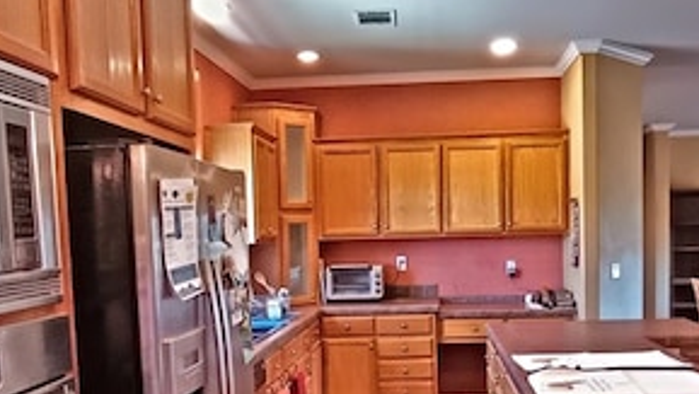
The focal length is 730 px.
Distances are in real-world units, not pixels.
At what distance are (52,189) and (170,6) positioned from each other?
3.54 ft

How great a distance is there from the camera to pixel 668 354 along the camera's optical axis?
286 centimetres

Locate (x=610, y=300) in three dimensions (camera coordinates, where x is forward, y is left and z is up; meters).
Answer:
(5.15, -1.89, -0.76)

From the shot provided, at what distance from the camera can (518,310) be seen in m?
5.43

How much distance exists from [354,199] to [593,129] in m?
1.89

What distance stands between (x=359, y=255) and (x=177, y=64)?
3849 millimetres

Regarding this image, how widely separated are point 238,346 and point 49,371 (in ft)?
2.91

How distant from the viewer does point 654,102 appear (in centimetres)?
773

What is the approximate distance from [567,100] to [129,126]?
435 cm

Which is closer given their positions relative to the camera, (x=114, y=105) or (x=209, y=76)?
(x=114, y=105)

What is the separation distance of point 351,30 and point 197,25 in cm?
96

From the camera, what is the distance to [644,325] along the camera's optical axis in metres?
3.63

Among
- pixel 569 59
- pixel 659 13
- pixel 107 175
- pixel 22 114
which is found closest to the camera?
pixel 22 114

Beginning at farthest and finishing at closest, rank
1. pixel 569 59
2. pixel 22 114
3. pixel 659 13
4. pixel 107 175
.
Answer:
pixel 569 59, pixel 659 13, pixel 107 175, pixel 22 114

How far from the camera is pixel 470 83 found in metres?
6.05

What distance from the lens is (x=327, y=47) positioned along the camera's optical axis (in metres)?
5.19

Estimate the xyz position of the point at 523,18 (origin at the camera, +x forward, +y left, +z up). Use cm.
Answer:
(460, -107, 107)

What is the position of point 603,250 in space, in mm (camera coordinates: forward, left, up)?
(5126, -1813, -390)

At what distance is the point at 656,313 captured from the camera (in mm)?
8490

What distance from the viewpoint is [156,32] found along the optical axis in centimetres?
229

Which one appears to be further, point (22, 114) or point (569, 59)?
point (569, 59)

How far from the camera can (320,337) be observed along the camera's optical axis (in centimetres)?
541
